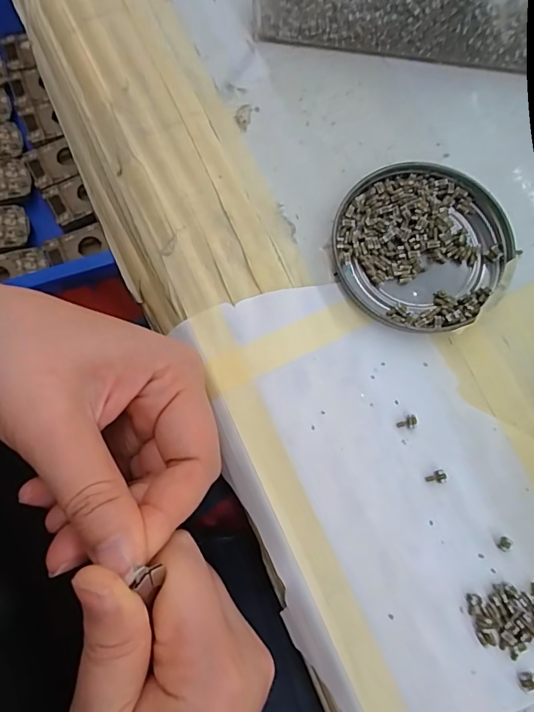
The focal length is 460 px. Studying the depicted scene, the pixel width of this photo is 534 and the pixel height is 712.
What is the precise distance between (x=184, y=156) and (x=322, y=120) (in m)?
0.072

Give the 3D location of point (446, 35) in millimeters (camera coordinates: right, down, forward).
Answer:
(87, -155, 225)

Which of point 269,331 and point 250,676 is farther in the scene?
point 269,331

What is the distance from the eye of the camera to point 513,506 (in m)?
0.190

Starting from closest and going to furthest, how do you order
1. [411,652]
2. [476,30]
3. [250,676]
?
[250,676]
[411,652]
[476,30]

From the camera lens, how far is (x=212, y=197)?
0.693 feet

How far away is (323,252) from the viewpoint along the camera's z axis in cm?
21.5

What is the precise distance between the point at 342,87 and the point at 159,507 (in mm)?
217

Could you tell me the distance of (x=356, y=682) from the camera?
17.4cm

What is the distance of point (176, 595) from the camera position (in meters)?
0.149

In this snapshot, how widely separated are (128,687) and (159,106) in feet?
0.770

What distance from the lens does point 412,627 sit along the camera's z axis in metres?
0.179

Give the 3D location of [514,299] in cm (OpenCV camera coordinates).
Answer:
(11.3, -2.6, 21.3)

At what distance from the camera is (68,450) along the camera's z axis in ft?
0.479

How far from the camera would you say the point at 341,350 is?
204 mm

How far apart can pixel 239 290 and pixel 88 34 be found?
15.6 cm

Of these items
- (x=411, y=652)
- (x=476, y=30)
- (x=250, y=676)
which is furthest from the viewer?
(x=476, y=30)

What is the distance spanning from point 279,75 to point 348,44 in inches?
1.49

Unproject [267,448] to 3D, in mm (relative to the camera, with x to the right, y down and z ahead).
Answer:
(0, 39, 194)

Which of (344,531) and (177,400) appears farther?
(344,531)

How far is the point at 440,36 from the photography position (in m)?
0.226

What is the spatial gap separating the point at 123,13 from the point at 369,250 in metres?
0.176
